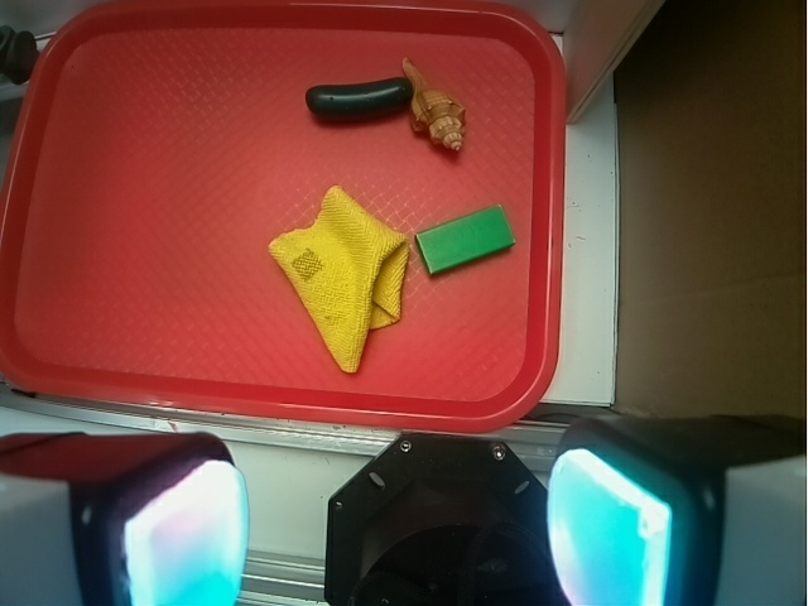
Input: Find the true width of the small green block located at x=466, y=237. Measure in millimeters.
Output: Around 30 millimeters, I'd say.
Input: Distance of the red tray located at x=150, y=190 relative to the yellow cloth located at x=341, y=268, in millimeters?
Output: It comes to 161 millimeters.
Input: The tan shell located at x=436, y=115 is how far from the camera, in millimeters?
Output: 280 millimeters.
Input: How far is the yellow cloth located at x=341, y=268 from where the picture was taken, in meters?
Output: It's about 0.271 meters away.
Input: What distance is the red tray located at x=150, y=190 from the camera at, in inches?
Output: I'd estimate 11.8 inches.
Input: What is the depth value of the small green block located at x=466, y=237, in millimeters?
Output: 281 millimeters or so.
